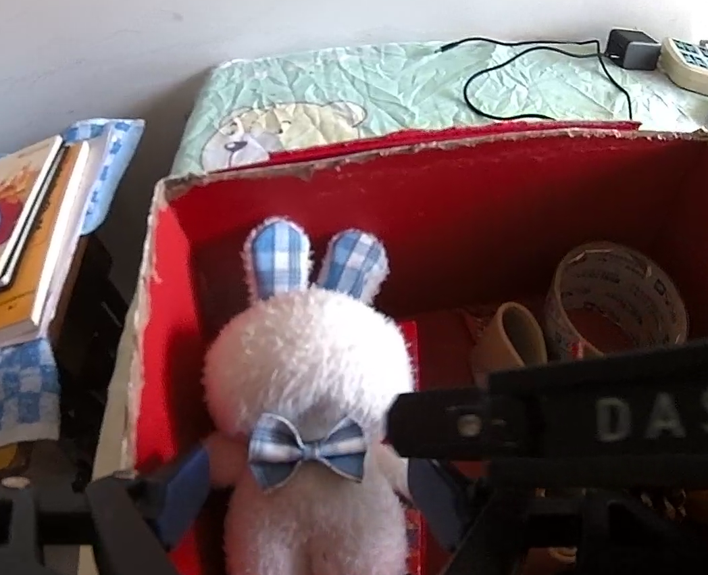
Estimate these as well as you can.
Where along the depth axis is the red box at (500, 200), counting from the camera (mm)? No need to be exact. Return JSON.
Answer: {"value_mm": 238}
Using depth, how far is the surface at (344, 444) from the red box at (500, 200) (mm)? No need to be exact. Return JSON.
Answer: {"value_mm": 142}
The surface at (284, 126) is how far from the camera (mm)? No need to be exact. Return JSON.
Answer: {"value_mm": 452}
Which is closer to where the photo was taken from, the surface at (170, 348) or the surface at (119, 252)? Return JSON.
Answer: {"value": "surface at (170, 348)"}
